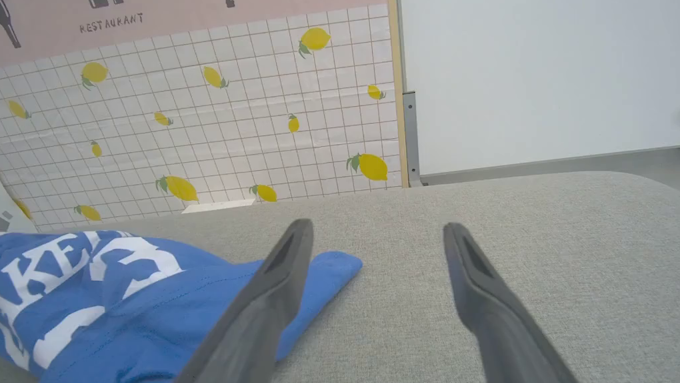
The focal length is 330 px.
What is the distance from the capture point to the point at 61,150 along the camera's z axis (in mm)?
922

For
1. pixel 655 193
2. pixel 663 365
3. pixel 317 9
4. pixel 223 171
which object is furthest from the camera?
pixel 223 171

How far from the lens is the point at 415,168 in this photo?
1009mm

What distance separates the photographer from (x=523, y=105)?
91.7 centimetres

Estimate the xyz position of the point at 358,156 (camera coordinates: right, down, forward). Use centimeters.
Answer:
(4.9, -9.0, 85.9)

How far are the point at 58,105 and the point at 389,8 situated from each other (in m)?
0.855

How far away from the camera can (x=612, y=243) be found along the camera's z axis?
271 mm

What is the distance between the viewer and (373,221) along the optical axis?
0.358 meters

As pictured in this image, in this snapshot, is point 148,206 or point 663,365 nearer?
point 663,365

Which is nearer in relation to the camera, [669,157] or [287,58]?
[287,58]

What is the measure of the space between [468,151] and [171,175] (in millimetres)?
865

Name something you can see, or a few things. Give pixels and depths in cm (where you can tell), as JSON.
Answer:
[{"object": "table", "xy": [607, 261], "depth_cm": 25.4}, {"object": "garment", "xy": [106, 307]}]

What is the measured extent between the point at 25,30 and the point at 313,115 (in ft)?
2.276

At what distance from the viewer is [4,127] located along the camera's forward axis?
0.903 meters

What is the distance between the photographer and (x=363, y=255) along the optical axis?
0.305 m

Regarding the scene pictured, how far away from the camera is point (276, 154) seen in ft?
2.875

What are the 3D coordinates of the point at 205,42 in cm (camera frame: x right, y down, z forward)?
(-30.6, -33.8, 76.9)

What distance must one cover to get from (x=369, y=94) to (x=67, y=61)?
2.377 feet
